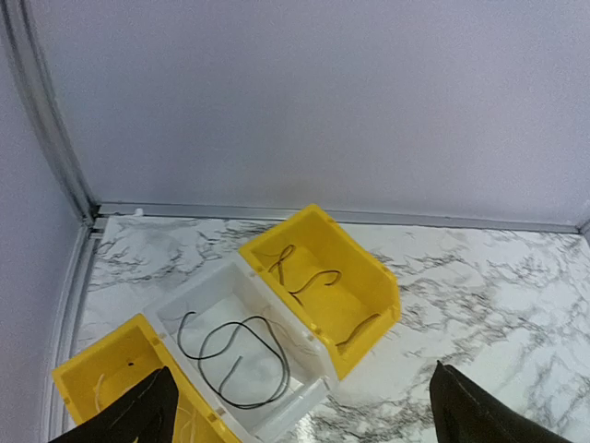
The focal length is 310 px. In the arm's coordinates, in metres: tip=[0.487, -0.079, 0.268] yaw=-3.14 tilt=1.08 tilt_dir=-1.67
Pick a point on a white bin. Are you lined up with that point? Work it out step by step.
White bin: pixel (230, 293)
Spot straight below the gripper: (261, 415)
Error right in the image ≈ -0.044 m
Error up in the image ≈ 0.146 m
Image right, in the arm's axes = (cos(yaw), sin(yaw)) = (cos(-3.14), sin(-3.14)) = (-1.000, -0.002)
Image up, in the arm's axes = (-sin(yaw), cos(yaw)) = (0.002, -1.000)
Move = error right · image right + error up · image up = -0.044 · (-1.000, -0.002) + 0.146 · (0.002, -1.000) = (0.044, -0.146) m
New position = tip + move = (0.487, -0.079) + (0.044, -0.146) = (0.531, -0.225) m
Distance to move = √(0.044² + (-0.146)²) = 0.152 m
Lined up (within 0.02 m)? 0.152 ≥ 0.02, so no
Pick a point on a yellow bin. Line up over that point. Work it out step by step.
Yellow bin: pixel (338, 290)
Spot straight below the gripper: (261, 415)
Error right in the image ≈ 0.097 m
Error up in the image ≈ 0.163 m
Image right, in the arm's axes = (cos(yaw), sin(yaw)) = (cos(-3.14), sin(-3.14)) = (-1.000, -0.002)
Image up, in the arm's axes = (-sin(yaw), cos(yaw)) = (0.002, -1.000)
Move = error right · image right + error up · image up = 0.097 · (-1.000, -0.002) + 0.163 · (0.002, -1.000) = (-0.097, -0.163) m
New position = tip + move = (0.487, -0.079) + (-0.097, -0.163) = (0.390, -0.242) m
Distance to move = √((-0.097)² + (-0.163)²) = 0.190 m
Already lined up (within 0.02 m)? 0.190 ≥ 0.02, so no
